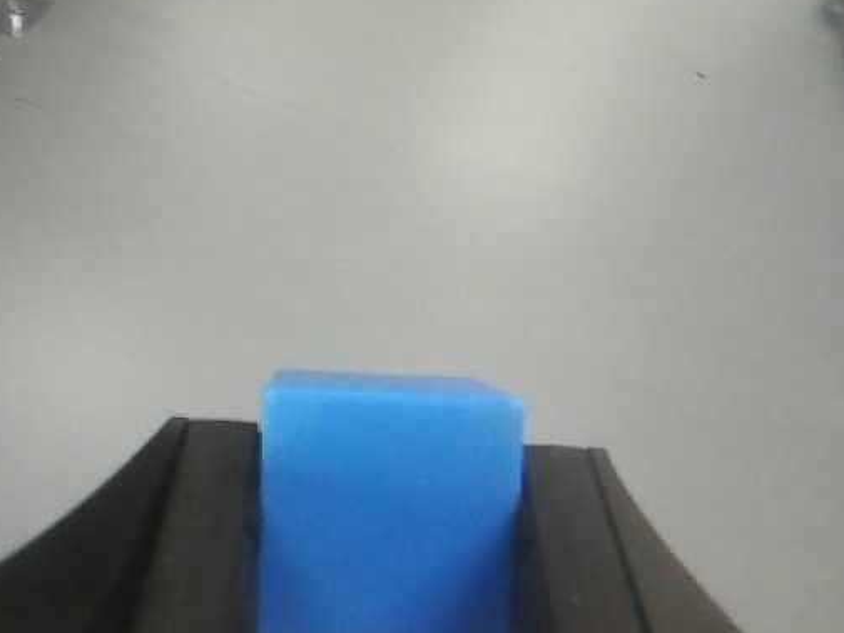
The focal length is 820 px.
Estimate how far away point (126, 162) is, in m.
1.57
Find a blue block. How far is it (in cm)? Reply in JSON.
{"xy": [395, 473], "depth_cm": 11.4}
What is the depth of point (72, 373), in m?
1.21
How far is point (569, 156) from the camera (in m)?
1.92
